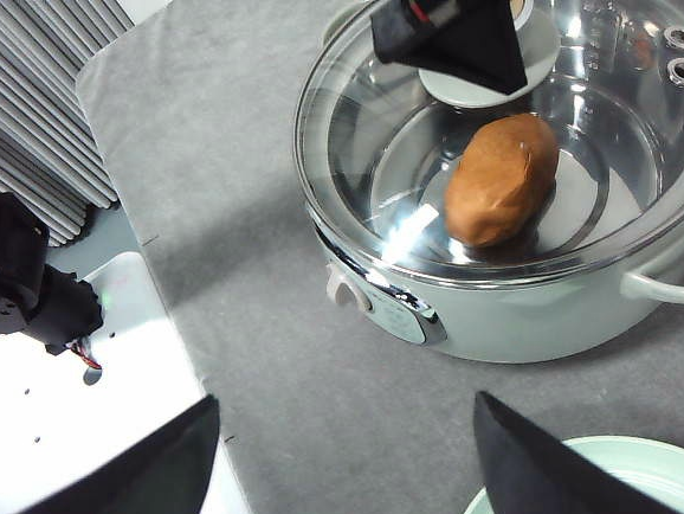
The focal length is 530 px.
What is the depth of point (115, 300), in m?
0.504
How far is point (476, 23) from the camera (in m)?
0.246
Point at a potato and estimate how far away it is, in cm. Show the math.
Location: (498, 186)
Endpoints: (469, 246), (534, 116)
Apparent size = √((534 − 469)² + (246 − 116)²) = 145 px
Physical size ≈ 8.9 cm
Depth = focal length × physical size / apparent size = 530 × 8.9 / 145 = 32.5 cm
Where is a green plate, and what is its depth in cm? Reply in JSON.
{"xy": [668, 473], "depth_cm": 30.4}
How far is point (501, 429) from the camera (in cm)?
10.6
